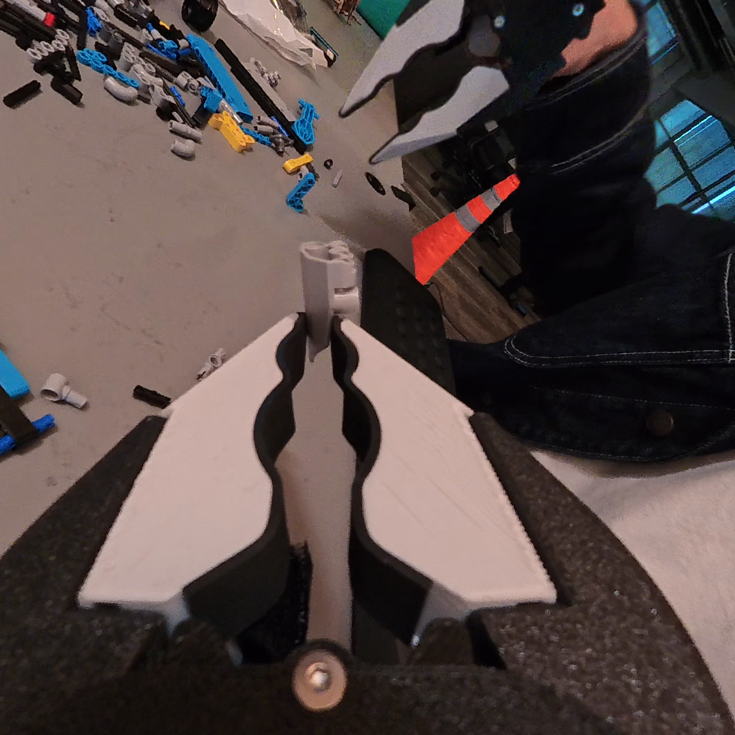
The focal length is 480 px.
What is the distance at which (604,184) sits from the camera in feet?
1.38

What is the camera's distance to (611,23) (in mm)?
338

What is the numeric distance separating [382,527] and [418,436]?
0.02 meters

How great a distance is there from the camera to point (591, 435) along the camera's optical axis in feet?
1.23

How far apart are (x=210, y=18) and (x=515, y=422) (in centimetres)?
45.4

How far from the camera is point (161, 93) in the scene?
1.082ft

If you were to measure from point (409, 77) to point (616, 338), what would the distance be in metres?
0.91

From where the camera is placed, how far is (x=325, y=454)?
0.28 m

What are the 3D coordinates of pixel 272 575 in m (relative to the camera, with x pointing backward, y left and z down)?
(-0.071, 0.014, 0.031)

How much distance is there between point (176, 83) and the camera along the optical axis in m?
0.36

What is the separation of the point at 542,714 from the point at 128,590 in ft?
0.17

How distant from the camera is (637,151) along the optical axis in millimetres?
401

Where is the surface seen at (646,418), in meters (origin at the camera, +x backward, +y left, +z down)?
(-0.346, -0.186, 0.035)

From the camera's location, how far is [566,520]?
0.253 feet
